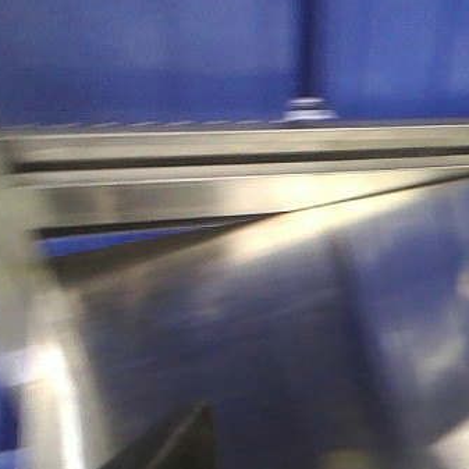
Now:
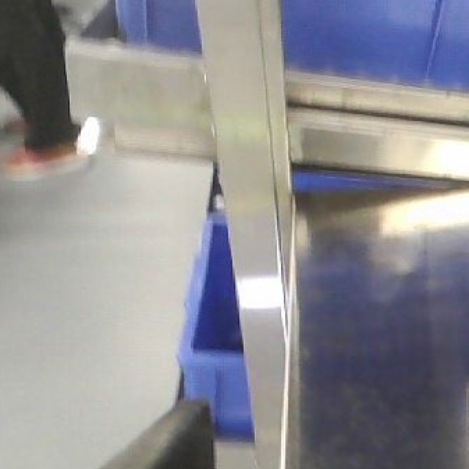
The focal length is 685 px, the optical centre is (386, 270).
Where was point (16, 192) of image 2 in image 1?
out of view
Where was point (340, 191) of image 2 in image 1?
[95, 252]
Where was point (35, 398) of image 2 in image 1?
out of view
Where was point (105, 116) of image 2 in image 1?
out of view
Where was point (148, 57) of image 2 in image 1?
out of view
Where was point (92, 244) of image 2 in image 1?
out of view
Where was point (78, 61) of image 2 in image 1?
out of view
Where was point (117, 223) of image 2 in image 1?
out of view
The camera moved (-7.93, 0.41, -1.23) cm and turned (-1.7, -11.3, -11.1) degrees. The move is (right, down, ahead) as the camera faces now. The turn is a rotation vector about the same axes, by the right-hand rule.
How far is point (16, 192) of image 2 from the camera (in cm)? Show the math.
Match in image 1: out of view, so can't triangulate
Estimated depth: about 223.3 cm
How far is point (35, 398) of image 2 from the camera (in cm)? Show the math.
Match in image 1: out of view, so can't triangulate
Estimated depth: about 153.6 cm
